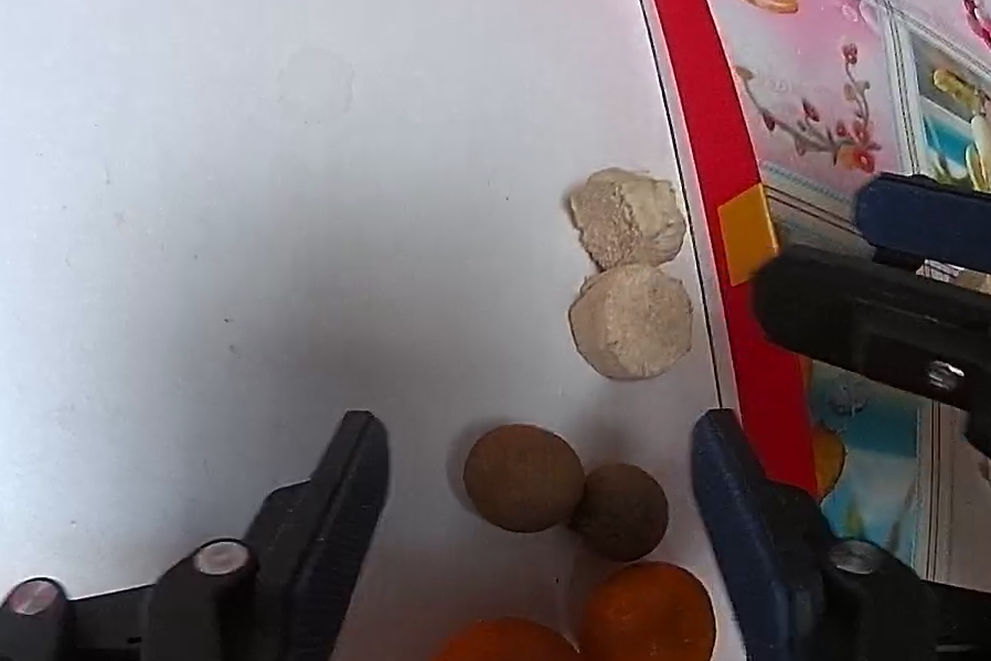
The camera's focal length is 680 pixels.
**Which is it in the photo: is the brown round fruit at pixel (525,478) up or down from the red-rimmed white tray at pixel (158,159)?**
down

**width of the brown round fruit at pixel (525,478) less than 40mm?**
Yes

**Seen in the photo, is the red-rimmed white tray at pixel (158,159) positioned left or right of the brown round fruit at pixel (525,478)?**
left

